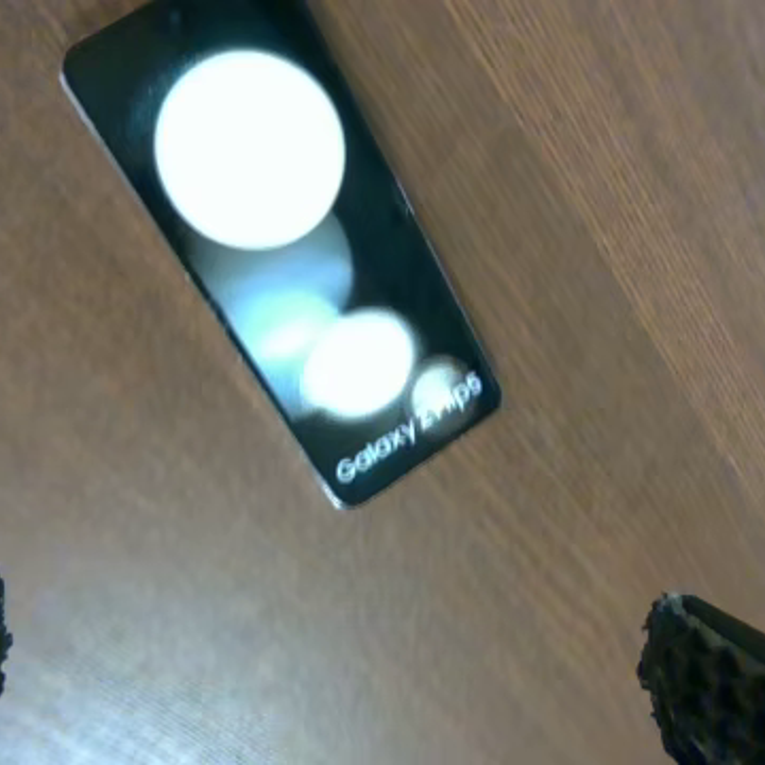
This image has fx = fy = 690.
* **left-right and up-down from the gripper's centerline to the phone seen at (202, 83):** 4.1 cm left, 6.2 cm up
* **end effector advance needed to reach the phone:** 15.6 cm
